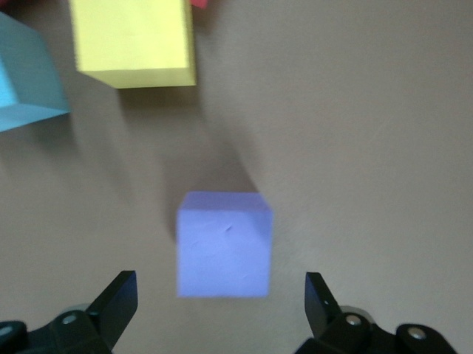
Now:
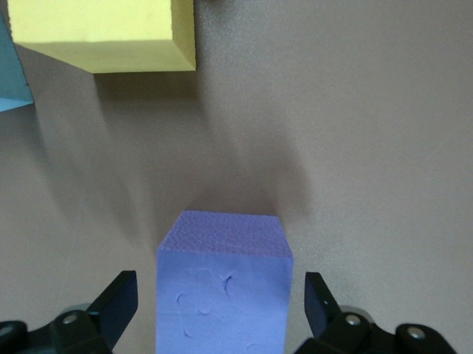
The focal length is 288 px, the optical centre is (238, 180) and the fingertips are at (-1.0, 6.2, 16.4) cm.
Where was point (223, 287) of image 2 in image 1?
[225, 236]
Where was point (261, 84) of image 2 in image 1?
[244, 94]
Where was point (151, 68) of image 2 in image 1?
[162, 84]
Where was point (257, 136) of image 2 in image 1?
[242, 133]
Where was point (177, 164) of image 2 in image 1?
[181, 157]
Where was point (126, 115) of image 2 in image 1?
[142, 120]
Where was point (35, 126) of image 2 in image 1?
[70, 130]
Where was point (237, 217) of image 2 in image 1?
[230, 194]
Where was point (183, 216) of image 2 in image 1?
[190, 194]
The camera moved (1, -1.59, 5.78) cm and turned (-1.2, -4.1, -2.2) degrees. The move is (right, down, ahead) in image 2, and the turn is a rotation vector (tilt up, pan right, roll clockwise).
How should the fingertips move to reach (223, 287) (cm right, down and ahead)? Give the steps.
In image 1: (225, 236)
Lens distortion: small
Without the rotation = (225, 236) rotated by (1.2, 4.1, 2.2) degrees = (244, 230)
Shift in y = 230 - 287 = -57 px
Pixels from centre = 230 - 180 = 50 px
Depth = (focal length * move down - pixels from centre * move ahead) / shift = (288 * (-1.59) - 50 * 5.78) / (-57) = (-457.92 - 289) / (-57) = -746.92 / (-57) = 13.1 cm
Right of the camera = (x - centre x) * depth / focal length = (223 - 238) * 13.1 / 288 = -0.7 cm
Down from the camera = (y - centre y) * depth / focal length = (287 - 180) * 13.1 / 288 = 4.9 cm
Offset = (right, down, depth) - fingertips = (-0.7, 4.9, 13.1) - (-1.0, 6.2, 16.4) = (0.3, -1.3, -3.3) cm
Between the fingers? maybe
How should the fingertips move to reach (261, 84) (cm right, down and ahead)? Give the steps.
In image 1: (244, 94)
Lens distortion: small
Without the rotation = (244, 94) rotated by (1.2, 4.1, 2.2) degrees = (268, 88)
Shift in x = 268 - 261 = 7 px, too small to triangulate
Estimated depth ≈ 17.0 cm
Right of the camera = (x - centre x) * depth / focal length = (261 - 238) * 17.0 / 288 = 1.4 cm
Down from the camera = (y - centre y) * depth / focal length = (84 - 180) * 17.0 / 288 = -5.7 cm
Offset = (right, down, depth) - fingertips = (1.4, -5.7, 17.0) - (-1.0, 6.2, 16.4) = (2.4, -11.9, 0.6) cm
Between the fingers? no
